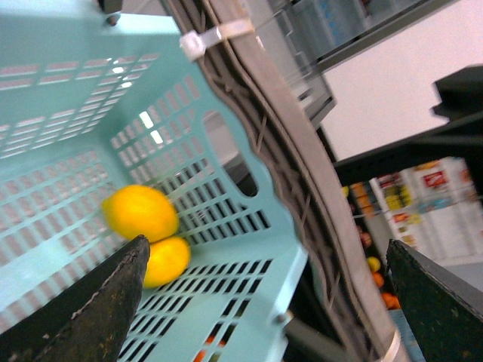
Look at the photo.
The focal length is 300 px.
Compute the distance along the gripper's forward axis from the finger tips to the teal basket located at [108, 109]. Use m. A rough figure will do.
~0.26 m
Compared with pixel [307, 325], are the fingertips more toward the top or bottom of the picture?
Top
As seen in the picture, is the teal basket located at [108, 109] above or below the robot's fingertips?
Above
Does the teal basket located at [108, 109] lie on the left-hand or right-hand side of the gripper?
Left
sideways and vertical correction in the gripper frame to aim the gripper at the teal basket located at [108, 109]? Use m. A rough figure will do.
Left: 0.16 m, then down: 0.03 m
